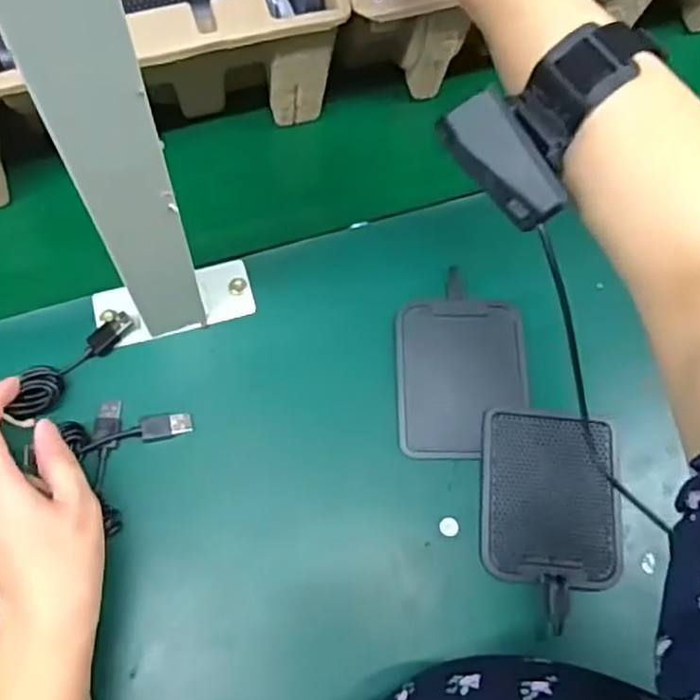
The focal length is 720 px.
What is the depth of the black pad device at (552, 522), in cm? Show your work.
Endpoints: (552, 413), (552, 633)
Actual span ≈ 12.8 cm
Apparent span = 633 - 413 = 220 px
Depth = focal length · actual span / apparent span = 720 · 12.8 / 220 = 41.9 cm
